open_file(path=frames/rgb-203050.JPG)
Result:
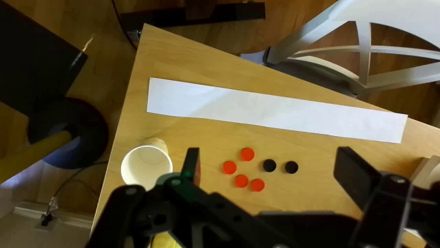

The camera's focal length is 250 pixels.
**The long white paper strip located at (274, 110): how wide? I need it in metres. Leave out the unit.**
0.073

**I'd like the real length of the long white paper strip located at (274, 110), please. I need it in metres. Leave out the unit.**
0.623

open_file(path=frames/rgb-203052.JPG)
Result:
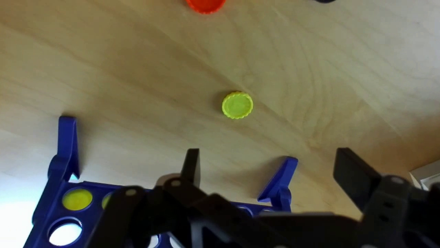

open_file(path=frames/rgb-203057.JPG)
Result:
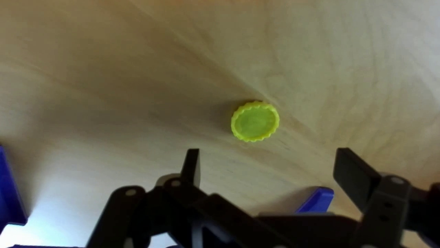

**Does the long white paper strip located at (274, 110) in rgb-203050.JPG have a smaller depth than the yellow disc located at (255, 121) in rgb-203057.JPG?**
No.

